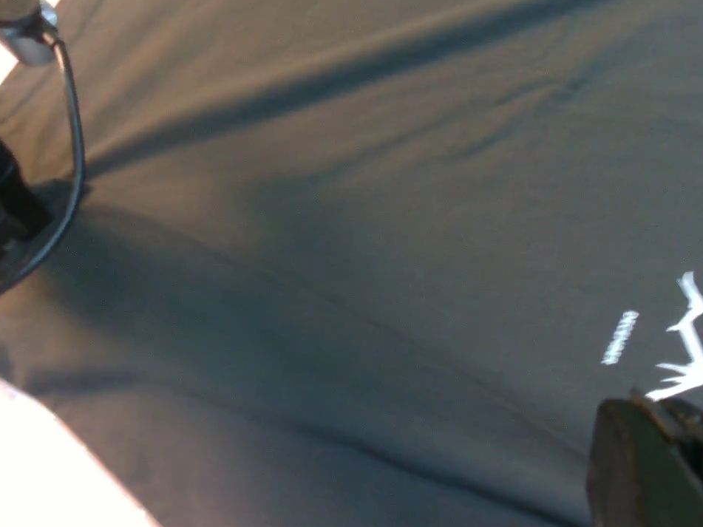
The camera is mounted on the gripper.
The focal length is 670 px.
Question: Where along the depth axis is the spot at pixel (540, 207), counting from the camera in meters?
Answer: 0.365

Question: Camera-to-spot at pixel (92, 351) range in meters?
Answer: 0.372

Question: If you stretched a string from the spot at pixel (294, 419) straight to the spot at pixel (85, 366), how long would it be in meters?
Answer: 0.119

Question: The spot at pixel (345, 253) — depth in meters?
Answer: 0.371

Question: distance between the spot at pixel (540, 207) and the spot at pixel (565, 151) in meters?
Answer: 0.038

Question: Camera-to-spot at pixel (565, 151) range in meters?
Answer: 0.375

